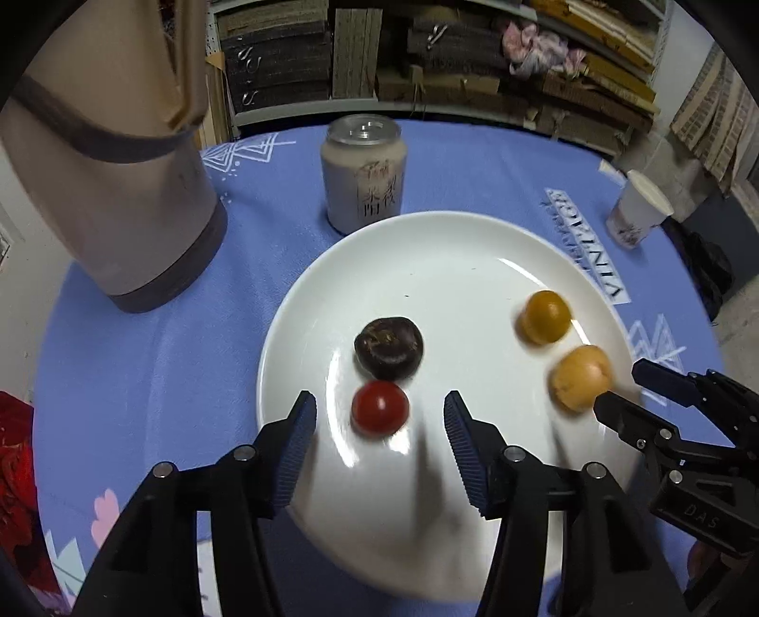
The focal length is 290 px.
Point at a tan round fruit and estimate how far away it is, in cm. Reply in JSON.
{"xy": [579, 378], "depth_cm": 14.7}
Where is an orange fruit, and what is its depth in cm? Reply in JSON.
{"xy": [543, 317], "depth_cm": 16.9}
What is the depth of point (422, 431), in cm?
16.2
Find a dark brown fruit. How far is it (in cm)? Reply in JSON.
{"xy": [388, 347], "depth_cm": 16.0}
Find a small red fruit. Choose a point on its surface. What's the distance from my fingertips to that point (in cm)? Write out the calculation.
Where the fingertips would meet: at (380, 399), depth ≈ 13.1 cm
Small red fruit: at (380, 407), depth ≈ 14.2 cm
Forward = object depth − fingertip depth = 14.2 − 13.1 = 1.1 cm
Right of the fingertips ≈ 0.0 cm
Down from the fingertips ≈ 0.7 cm
Straight-line distance = √(forward² + right² + down²) = √(1.1² + 0.0² + 0.7²) = 1.3 cm
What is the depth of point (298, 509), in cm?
11.5
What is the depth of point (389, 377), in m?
0.159
